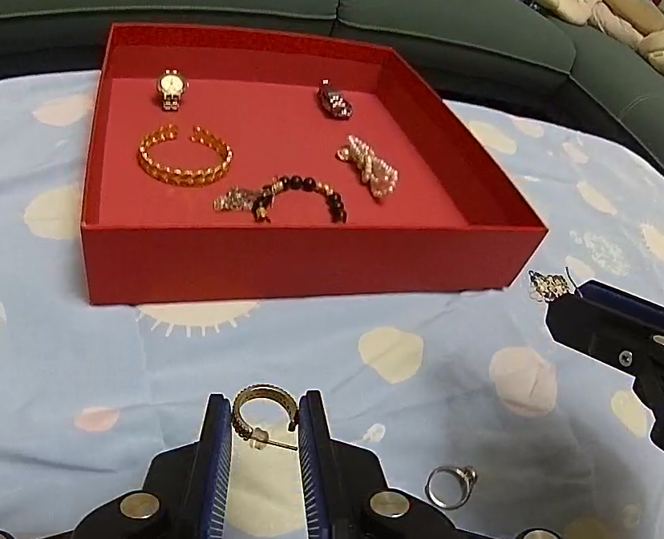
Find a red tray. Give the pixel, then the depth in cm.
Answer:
(307, 263), 22.5 cm

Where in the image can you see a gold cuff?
[184,157]

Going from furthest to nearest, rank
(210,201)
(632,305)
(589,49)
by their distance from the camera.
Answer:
(589,49) → (210,201) → (632,305)

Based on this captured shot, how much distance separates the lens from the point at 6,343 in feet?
0.59

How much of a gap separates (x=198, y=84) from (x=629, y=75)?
1149 millimetres

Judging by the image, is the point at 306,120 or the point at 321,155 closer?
the point at 321,155

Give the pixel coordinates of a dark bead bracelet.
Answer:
(291, 199)

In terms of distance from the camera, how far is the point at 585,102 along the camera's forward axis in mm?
1095

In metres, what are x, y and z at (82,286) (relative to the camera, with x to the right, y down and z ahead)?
(-0.116, 0.007, 0.211)

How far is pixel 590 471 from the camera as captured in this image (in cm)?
21.9

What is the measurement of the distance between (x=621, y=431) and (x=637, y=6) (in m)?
1.78

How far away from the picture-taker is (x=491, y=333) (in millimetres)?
266

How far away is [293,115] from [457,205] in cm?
14.1

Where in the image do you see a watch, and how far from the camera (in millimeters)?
(172, 87), 328 millimeters

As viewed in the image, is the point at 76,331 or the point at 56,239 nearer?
the point at 76,331

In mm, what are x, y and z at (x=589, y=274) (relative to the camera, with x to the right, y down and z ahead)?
(196, 2, 342)

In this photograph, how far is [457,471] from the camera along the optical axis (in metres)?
0.20

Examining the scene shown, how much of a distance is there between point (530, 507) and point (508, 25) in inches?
44.07

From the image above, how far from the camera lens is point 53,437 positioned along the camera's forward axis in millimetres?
159

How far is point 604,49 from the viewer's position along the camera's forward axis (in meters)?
1.13

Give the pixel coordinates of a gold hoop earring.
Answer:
(259, 412)

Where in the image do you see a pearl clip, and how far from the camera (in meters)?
(371,167), 0.323 meters

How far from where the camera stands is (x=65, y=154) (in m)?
0.27
